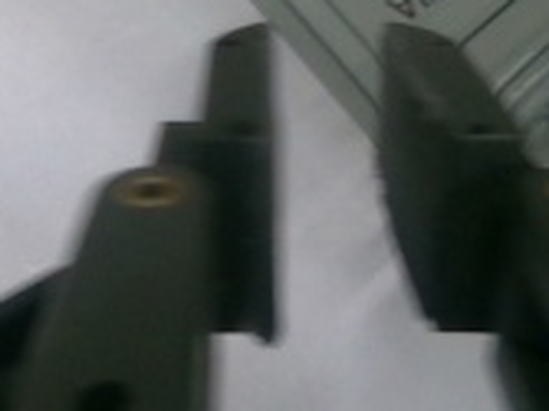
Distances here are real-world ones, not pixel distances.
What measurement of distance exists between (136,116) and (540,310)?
0.394 ft

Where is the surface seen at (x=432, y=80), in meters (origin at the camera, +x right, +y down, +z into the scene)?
(0.022, -0.017, 0.098)

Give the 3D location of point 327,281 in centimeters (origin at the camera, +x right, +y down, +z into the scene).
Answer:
(1.2, 1.7, 16.1)

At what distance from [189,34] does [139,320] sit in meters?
0.130

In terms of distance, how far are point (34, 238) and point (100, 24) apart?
5.8cm

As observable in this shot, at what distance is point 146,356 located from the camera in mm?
60

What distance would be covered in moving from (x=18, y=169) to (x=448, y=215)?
0.364ft

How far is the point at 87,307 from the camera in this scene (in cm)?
6.5

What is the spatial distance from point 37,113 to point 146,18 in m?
0.037

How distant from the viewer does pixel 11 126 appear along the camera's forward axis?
0.168 metres

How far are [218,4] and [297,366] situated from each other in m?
0.095

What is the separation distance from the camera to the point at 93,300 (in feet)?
0.218

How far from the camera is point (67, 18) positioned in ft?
0.592

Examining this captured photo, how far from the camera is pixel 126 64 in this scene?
177 millimetres

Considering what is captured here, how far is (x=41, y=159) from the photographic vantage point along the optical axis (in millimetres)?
166

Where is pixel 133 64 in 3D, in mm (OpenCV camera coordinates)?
(-35, -36, 177)

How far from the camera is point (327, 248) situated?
0.537 feet

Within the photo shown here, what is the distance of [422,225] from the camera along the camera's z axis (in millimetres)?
97
